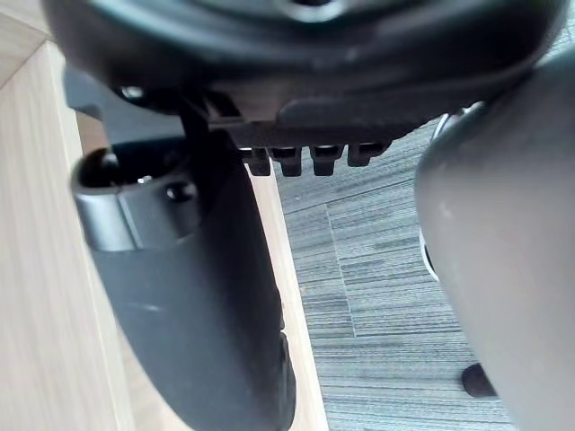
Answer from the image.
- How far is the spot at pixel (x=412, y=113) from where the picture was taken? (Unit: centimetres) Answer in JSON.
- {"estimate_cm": 6.0}
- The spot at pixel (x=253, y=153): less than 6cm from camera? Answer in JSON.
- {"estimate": false}
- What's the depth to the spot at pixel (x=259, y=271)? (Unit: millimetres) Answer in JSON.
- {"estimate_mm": 66}
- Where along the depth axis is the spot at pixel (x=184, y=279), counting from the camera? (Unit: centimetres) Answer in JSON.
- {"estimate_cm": 5.3}
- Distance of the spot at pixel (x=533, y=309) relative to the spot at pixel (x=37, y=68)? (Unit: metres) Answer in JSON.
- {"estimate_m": 0.453}
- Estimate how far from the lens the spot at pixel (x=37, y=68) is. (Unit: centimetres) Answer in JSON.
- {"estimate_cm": 29.6}
